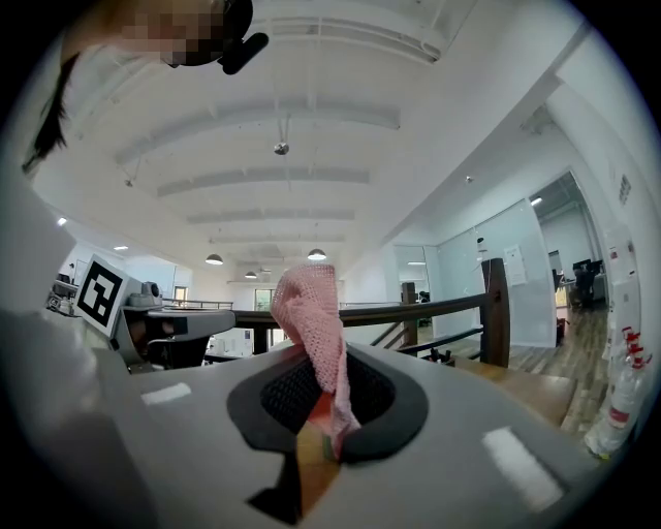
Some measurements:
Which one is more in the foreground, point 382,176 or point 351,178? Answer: point 382,176
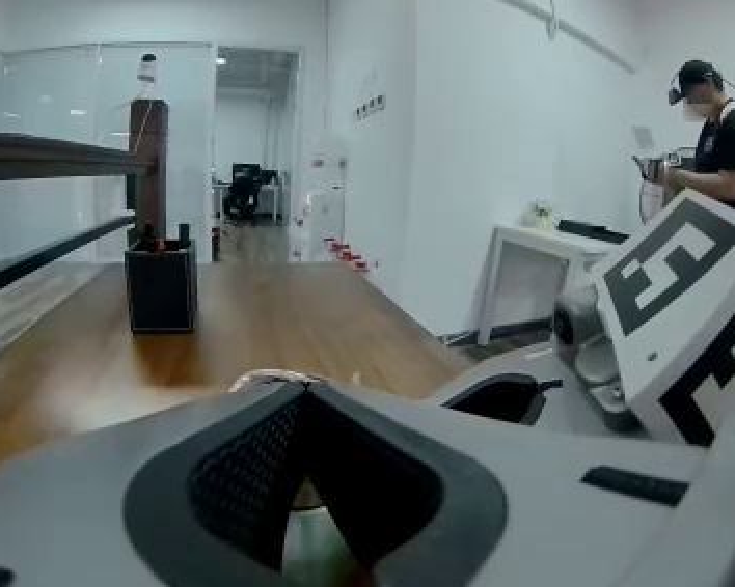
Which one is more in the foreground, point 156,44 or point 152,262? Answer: point 152,262
